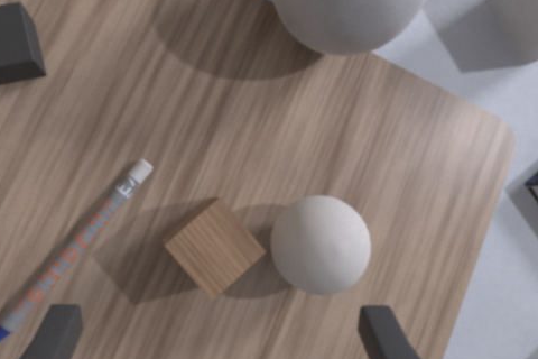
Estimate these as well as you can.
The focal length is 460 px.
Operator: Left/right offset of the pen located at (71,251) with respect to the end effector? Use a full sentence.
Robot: The left-right offset of the pen located at (71,251) with respect to the end effector is 6.5cm to the left.
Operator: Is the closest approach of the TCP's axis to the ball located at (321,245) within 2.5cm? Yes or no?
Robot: No.
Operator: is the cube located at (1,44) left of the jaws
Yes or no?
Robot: Yes.
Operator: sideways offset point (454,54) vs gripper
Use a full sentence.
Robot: The side offset from the fingertips to point (454,54) works out to 12.5cm to the right.
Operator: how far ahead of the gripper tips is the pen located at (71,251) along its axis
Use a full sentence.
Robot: Only counting the approach direction, the pen located at (71,251) is forward of the fingertip plane by 8.1cm.
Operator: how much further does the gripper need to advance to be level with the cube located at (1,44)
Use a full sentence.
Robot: The approach depth from the fingertips to the cube located at (1,44) is about 9.7cm.
